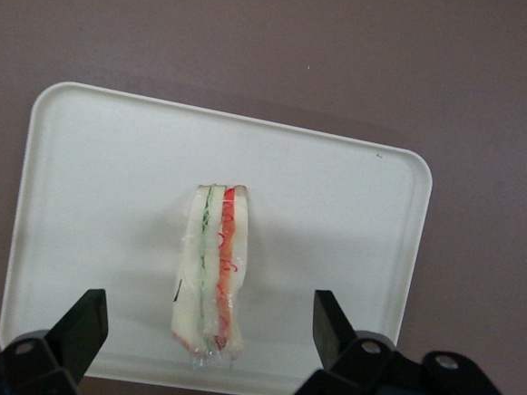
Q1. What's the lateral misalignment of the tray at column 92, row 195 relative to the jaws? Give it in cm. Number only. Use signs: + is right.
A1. -12.1

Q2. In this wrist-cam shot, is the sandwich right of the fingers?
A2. No.

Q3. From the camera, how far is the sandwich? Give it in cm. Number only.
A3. 30.2

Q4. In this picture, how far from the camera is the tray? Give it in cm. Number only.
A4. 32.1

